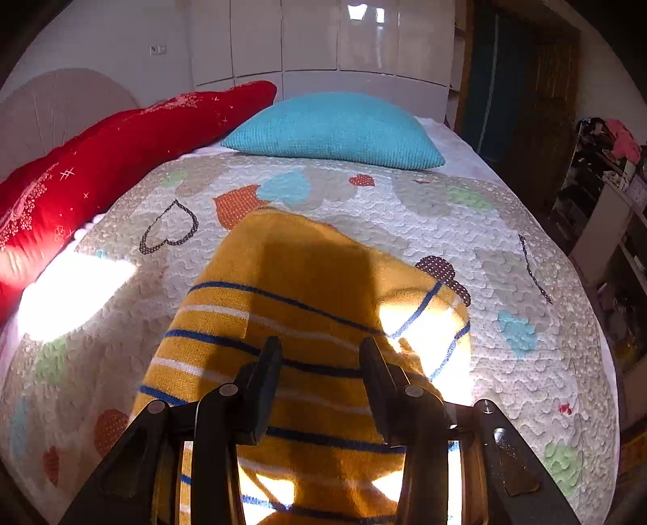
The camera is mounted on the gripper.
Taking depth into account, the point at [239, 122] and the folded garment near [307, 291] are 85.5 cm apart.
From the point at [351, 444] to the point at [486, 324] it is 18.8 cm.
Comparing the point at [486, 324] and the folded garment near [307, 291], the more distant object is the point at [486, 324].
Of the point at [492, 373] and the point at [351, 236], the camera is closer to the point at [492, 373].
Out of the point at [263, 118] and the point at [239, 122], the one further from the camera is the point at [239, 122].
